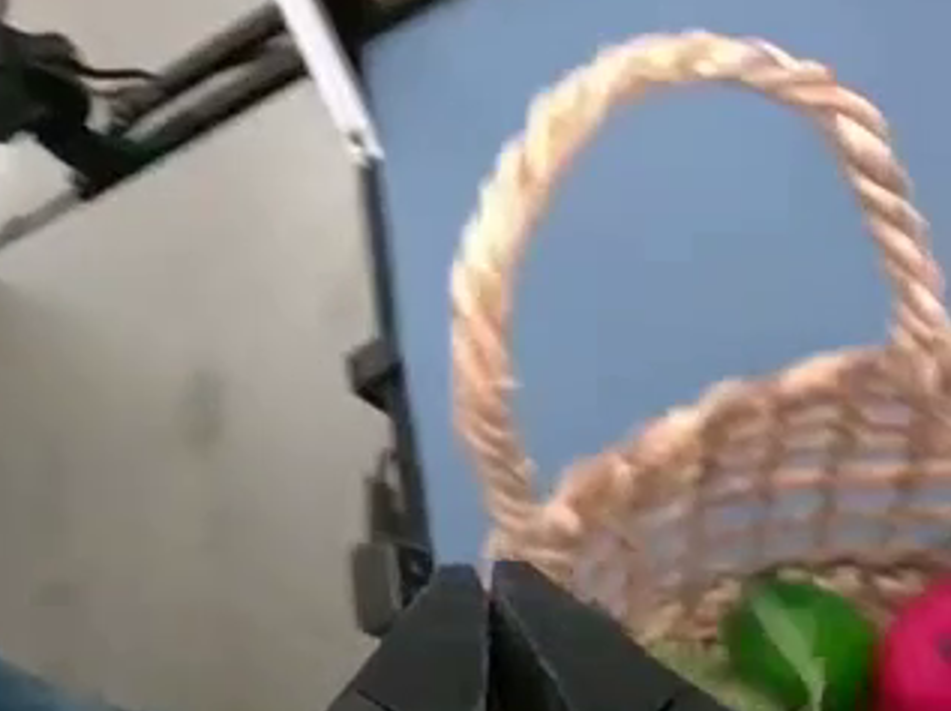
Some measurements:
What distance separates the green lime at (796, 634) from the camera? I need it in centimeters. ~35.5 centimeters.
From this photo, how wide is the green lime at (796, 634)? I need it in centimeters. ~5.3 centimeters.
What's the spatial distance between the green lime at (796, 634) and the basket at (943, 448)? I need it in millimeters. ~87 millimeters.
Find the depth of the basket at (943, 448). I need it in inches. ~12.2 inches.
